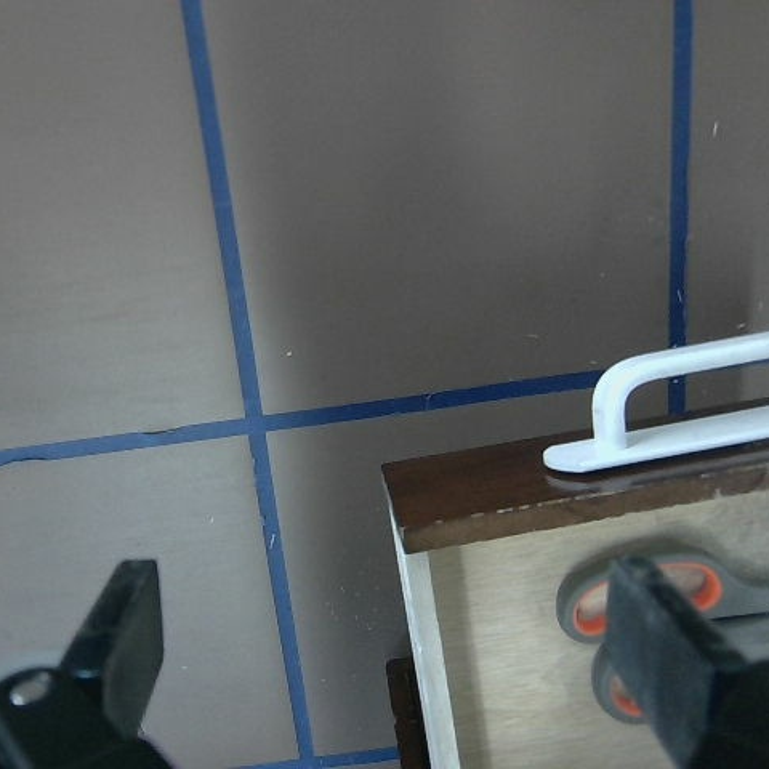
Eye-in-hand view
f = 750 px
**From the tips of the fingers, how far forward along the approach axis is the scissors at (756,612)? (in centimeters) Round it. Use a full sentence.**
Counting only the direction the gripper points, the scissors at (756,612) is ahead of the jaw tips by 15 centimeters.

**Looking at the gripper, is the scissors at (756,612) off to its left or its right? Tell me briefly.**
Measured against the claw, the scissors at (756,612) lies right.

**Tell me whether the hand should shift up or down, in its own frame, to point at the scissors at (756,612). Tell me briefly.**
Move the gripper down.

